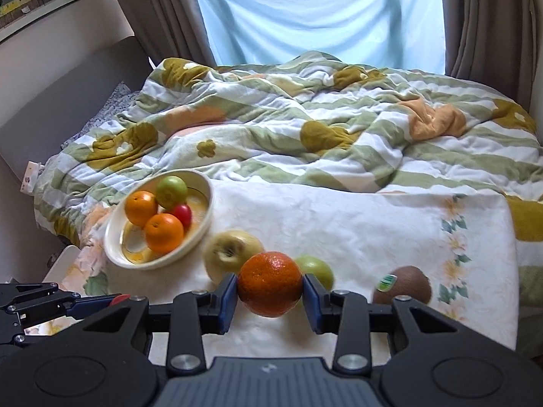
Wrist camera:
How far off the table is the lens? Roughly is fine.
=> It's 28 centimetres up.
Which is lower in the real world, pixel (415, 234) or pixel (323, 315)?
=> It's pixel (415, 234).
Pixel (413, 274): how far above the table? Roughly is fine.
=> Its height is 4 centimetres.
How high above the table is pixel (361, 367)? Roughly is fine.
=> Its height is 21 centimetres.
